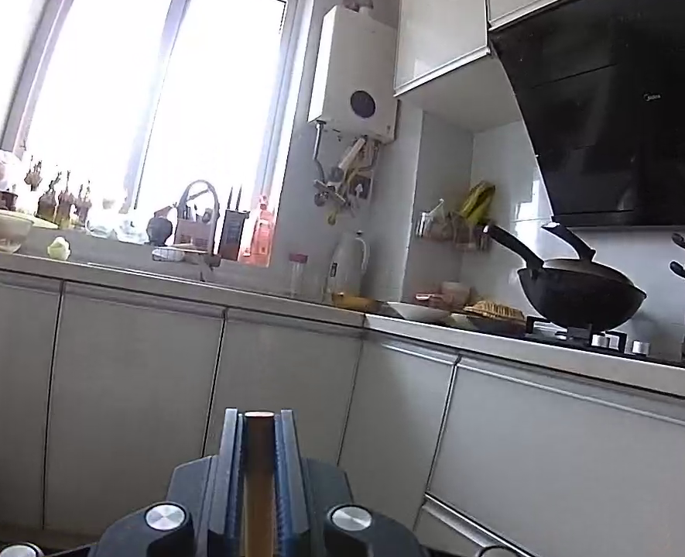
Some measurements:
<question>checking depth order, pixel column 366, row 127 or pixel column 642, row 118 nearer the camera?</question>
<answer>Pixel column 642, row 118</answer>
<question>Tell me the distance from the viewpoint to pixel column 380, row 220.</question>
<answer>Approximately 1.90 m</answer>
<question>camera to pixel column 313, row 445 longer than camera to pixel column 223, row 63?</question>
<answer>No</answer>
<question>Now find how far pixel column 380, row 220 is from pixel column 386, row 340.</question>
<answer>Approximately 0.75 m</answer>
<question>distance from camera to pixel column 577, row 175?</question>
<answer>Approximately 1.27 m</answer>
